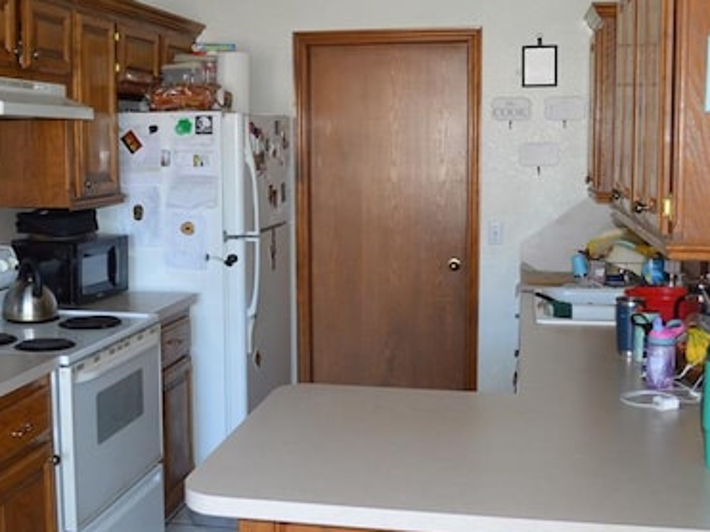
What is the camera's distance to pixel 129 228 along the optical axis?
401 centimetres

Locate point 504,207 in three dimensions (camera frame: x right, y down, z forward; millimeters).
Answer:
(715, -281, 4680)

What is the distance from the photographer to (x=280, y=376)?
4.63m

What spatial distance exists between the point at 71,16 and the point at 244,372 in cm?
157

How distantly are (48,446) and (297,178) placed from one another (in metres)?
2.30

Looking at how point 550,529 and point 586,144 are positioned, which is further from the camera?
point 586,144

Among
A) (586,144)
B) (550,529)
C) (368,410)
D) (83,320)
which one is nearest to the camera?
(550,529)

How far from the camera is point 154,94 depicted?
13.2ft

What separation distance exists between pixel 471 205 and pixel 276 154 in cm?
100

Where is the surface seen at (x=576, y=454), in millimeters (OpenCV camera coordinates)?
(448, 381, 1985)

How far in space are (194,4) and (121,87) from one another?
1.08 metres

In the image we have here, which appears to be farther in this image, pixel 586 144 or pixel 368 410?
pixel 586 144

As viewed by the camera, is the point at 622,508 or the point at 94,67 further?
the point at 94,67

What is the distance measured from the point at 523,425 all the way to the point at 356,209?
279 cm

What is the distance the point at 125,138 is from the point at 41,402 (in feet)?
4.86

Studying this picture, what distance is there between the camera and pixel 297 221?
4833 millimetres

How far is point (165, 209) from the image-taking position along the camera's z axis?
13.0ft

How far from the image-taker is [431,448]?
201cm

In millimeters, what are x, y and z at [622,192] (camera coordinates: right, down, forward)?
(849, -234, 3106)

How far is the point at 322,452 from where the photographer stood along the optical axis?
1978mm

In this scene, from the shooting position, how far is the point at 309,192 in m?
4.88

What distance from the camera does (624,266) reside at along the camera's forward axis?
409cm

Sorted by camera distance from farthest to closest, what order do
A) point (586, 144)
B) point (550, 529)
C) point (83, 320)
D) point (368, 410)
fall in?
point (586, 144) > point (83, 320) > point (368, 410) > point (550, 529)
